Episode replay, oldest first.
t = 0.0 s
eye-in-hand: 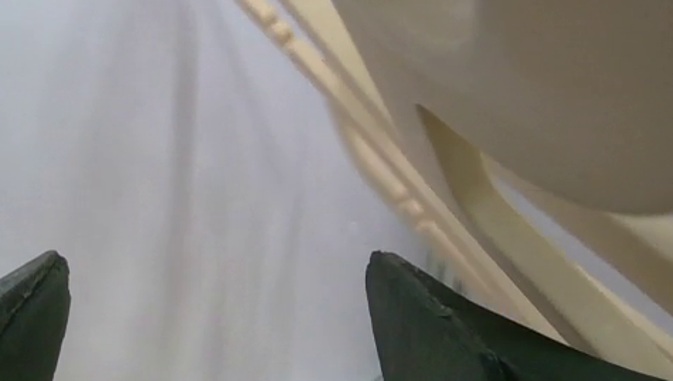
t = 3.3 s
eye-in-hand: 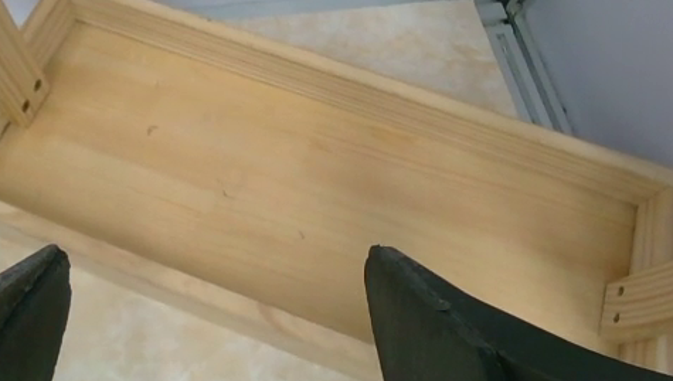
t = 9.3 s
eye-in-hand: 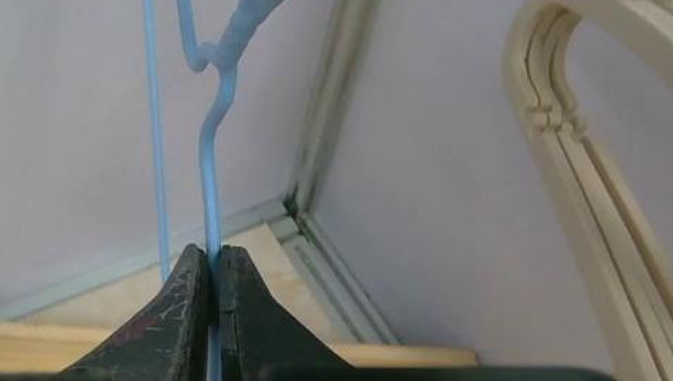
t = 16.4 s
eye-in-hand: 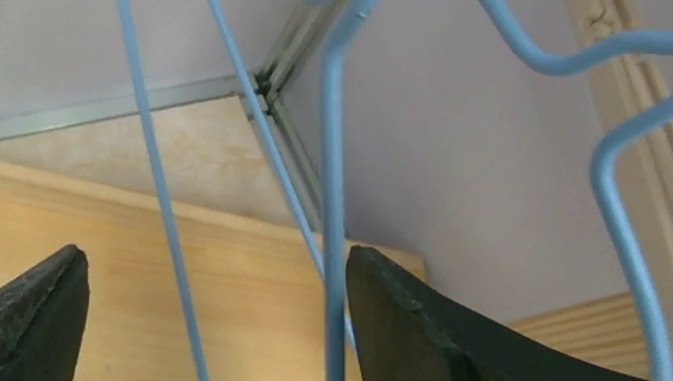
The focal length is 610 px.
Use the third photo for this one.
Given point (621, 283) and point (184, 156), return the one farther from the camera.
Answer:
point (184, 156)
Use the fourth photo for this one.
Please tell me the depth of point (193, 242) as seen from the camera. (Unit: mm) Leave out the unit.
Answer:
567
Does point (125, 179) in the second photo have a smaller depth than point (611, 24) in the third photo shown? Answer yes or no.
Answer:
no
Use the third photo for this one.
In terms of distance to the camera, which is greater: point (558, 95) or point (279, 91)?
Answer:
point (279, 91)
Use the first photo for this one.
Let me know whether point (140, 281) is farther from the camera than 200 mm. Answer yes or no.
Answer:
yes
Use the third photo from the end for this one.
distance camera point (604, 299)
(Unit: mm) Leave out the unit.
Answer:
535
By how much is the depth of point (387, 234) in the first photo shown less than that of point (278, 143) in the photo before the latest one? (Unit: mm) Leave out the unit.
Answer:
124
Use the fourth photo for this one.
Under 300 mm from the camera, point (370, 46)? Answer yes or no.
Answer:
no
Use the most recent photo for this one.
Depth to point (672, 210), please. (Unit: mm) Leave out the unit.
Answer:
289
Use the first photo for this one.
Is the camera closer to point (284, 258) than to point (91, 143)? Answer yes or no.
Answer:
no
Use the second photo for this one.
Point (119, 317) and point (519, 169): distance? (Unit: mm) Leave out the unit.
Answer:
364
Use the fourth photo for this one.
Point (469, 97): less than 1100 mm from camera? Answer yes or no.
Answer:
yes
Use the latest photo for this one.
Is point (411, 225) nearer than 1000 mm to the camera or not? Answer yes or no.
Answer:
yes
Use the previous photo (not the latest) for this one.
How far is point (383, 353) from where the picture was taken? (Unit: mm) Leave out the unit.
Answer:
599
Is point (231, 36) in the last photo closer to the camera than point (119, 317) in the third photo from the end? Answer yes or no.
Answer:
no
